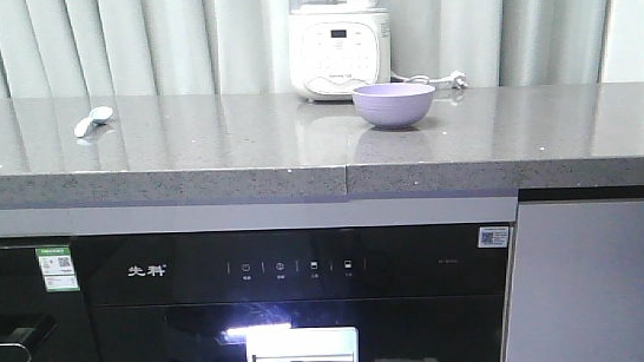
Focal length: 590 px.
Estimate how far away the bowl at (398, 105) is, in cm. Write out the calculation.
Real size ~ 11.6 cm
Opposite edges: (355, 105), (429, 105)
Size in the image = 429 - 355 = 74 px
Depth = focal length * real size / size in the image = 590 * 11.6 / 74 = 92.5 cm
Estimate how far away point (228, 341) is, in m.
0.859
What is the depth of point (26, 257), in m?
0.794
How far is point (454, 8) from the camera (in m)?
1.288
